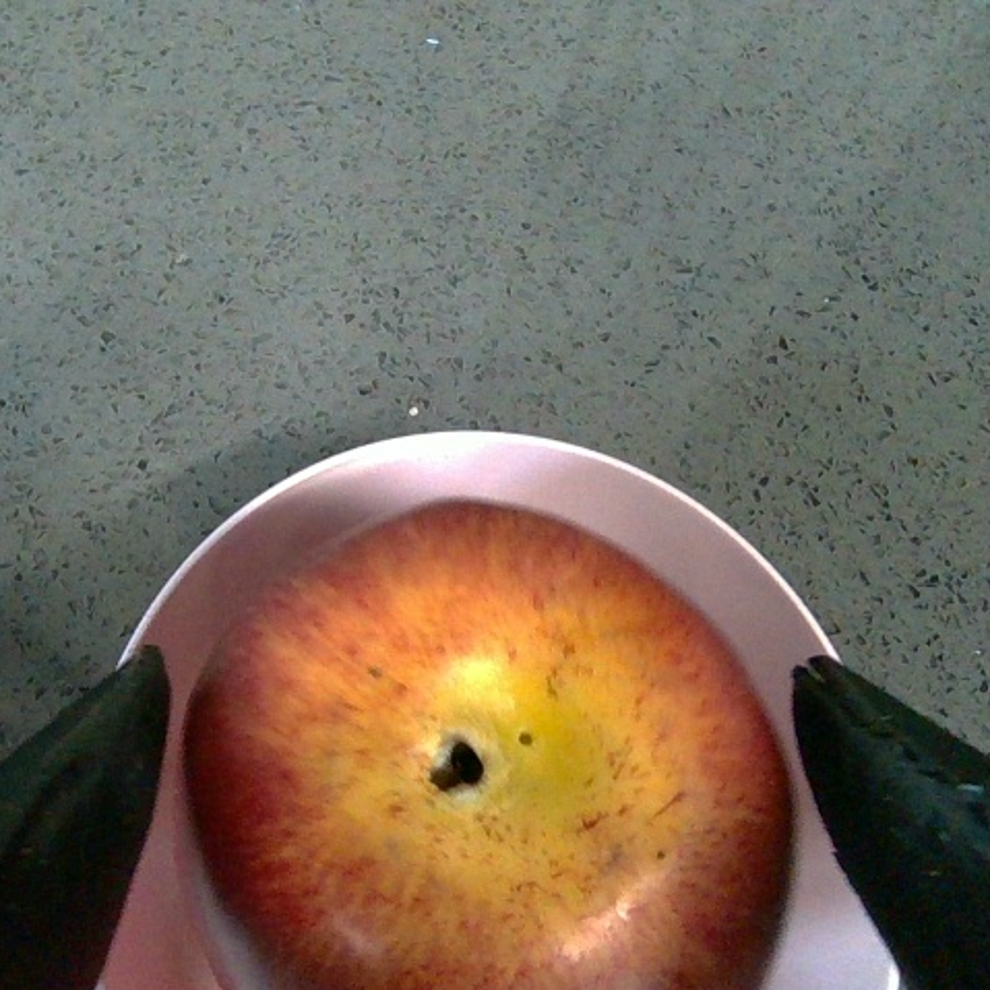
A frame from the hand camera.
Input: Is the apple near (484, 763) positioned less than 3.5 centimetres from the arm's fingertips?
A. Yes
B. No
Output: A
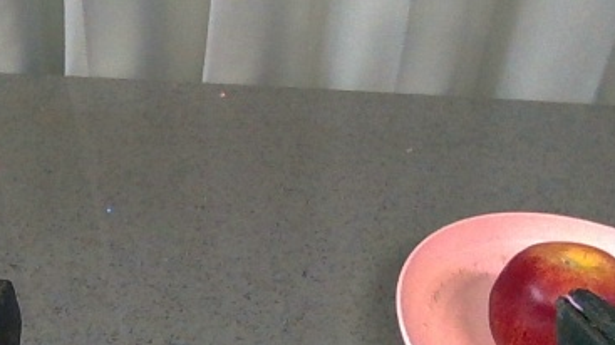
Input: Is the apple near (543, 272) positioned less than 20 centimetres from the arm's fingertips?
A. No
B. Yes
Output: A
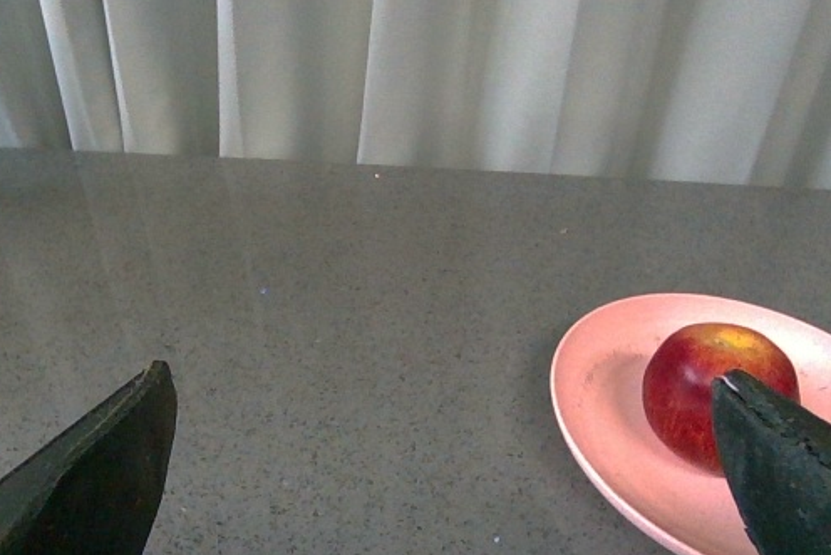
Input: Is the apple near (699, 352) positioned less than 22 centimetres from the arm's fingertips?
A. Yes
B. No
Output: B
